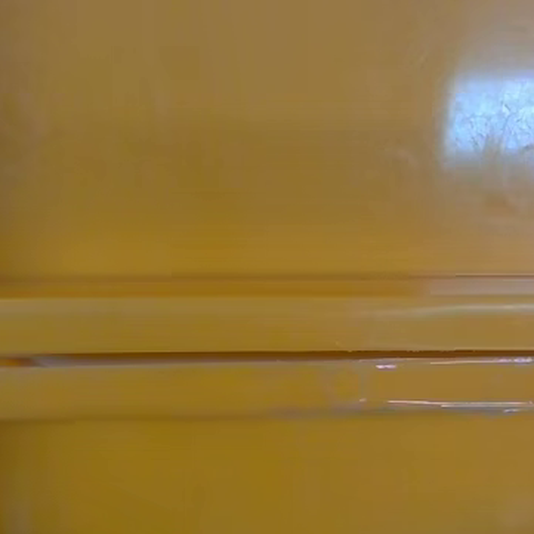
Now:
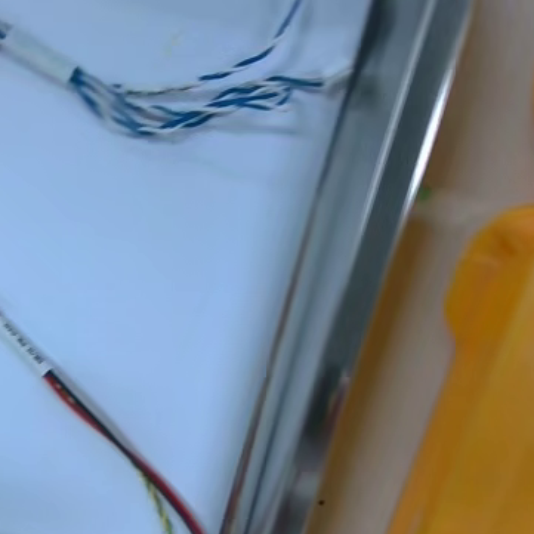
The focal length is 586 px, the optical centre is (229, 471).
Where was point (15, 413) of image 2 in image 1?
out of view
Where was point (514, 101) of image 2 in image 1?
out of view
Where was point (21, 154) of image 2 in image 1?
out of view
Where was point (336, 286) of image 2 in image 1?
out of view
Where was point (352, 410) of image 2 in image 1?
out of view
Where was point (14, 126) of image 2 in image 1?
out of view
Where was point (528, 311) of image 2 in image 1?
out of view
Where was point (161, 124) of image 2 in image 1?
out of view
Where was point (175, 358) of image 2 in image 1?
out of view
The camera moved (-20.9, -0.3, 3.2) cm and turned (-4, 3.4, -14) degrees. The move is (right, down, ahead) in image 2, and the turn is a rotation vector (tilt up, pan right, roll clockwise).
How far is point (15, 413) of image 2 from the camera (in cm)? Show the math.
In image 1: out of view, so can't triangulate
Depth by eye ≈ 20.7 cm
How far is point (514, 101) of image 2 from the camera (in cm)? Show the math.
In image 1: out of view, so can't triangulate
Depth by eye ≈ 17.3 cm
